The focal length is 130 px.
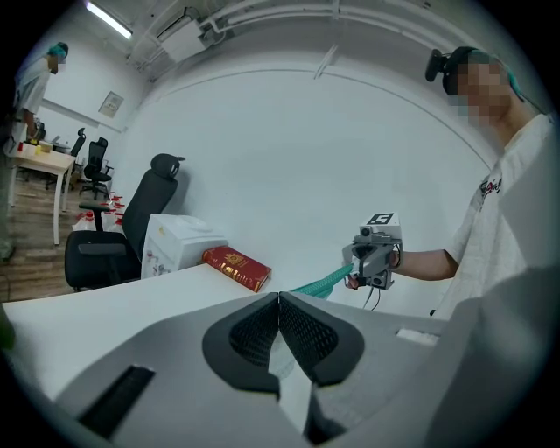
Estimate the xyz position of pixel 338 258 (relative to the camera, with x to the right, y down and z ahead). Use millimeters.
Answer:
(265, 149, 570)

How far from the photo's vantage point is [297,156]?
2.065 ft

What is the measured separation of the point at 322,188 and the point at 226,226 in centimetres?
54.2

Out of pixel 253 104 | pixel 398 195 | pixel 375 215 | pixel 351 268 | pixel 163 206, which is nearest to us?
pixel 351 268

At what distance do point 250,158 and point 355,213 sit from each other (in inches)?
24.30

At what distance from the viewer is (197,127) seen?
2.730 ft

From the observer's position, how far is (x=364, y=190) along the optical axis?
0.548m

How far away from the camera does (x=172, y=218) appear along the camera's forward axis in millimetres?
531

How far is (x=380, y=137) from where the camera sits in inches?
20.73

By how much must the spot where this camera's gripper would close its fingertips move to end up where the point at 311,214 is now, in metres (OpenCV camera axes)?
(0.135, -0.106, 0.495)

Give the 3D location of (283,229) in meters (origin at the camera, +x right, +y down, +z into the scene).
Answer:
(0.018, 0.018, 0.633)

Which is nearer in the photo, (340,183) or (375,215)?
(375,215)

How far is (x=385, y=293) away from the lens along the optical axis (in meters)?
0.505

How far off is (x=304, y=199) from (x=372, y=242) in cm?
41.3

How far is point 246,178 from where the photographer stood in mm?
692

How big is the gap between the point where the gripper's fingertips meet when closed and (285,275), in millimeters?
546

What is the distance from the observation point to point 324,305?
0.076m

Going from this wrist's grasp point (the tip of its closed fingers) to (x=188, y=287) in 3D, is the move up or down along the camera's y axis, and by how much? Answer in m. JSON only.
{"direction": "down", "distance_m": 0.133}

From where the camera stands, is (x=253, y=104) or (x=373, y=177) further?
(x=253, y=104)

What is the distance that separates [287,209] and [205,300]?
1.622 ft

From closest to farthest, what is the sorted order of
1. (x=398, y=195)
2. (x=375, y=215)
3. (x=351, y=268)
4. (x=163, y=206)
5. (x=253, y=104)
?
(x=351, y=268) < (x=375, y=215) < (x=398, y=195) < (x=163, y=206) < (x=253, y=104)

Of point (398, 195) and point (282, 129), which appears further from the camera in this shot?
point (282, 129)

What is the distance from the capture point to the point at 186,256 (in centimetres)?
43.9

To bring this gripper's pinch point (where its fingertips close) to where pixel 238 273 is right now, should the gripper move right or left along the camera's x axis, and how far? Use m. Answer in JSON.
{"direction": "left", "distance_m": 0.169}

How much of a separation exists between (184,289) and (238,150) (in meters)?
0.752

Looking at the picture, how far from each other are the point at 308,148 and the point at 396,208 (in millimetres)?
527

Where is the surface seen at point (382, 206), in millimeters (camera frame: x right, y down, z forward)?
(478, -93, 526)
